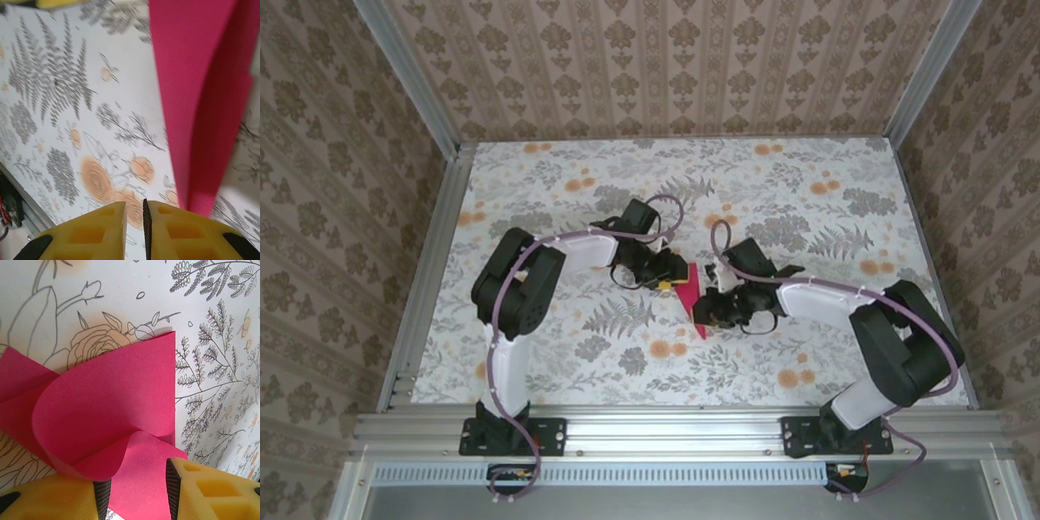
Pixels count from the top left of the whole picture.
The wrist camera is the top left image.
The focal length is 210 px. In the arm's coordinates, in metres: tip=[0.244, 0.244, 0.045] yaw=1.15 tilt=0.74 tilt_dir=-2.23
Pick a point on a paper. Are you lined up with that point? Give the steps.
Paper: pixel (203, 97)
Spot straight below the gripper: (175, 181)
Error right in the picture ~ 0.013 m
Error up in the picture ~ 0.047 m
Picture right, in the arm's axes = (cos(yaw), sin(yaw)) = (cos(1.15), sin(1.15)) = (0.408, 0.913)
Picture up, in the arm's axes = (-sin(yaw), cos(yaw)) = (-0.913, 0.408)
Move = error right * picture right + error up * picture up = 0.013 * (0.408, 0.913) + 0.047 * (-0.913, 0.408) = (-0.038, 0.031) m
Goal = tip + move = (0.244, 0.244) + (-0.038, 0.031) = (0.206, 0.275) m
Length of the move = sqrt((-0.038)**2 + 0.031**2) = 0.049 m
Lined up (within 0.02 m)? 0.049 >= 0.02, so no
